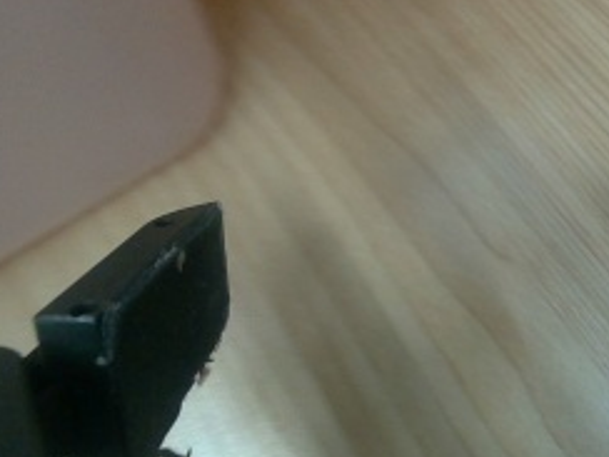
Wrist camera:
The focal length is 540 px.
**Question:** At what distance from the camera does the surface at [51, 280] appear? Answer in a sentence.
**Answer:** The depth is 15 cm.

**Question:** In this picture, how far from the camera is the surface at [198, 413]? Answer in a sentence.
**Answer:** It's about 14 cm away.

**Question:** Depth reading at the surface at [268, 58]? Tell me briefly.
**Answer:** 15 cm or so.

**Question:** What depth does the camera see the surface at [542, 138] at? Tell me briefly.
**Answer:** Around 14 cm.

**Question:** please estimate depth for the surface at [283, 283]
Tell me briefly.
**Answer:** 14 cm.

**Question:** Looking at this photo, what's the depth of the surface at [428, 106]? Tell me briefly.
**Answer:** About 15 cm from the camera.

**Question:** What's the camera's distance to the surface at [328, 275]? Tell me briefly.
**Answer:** Looks like 14 cm.

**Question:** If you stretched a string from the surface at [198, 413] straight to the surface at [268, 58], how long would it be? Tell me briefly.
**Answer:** Around 9 cm, point to point.

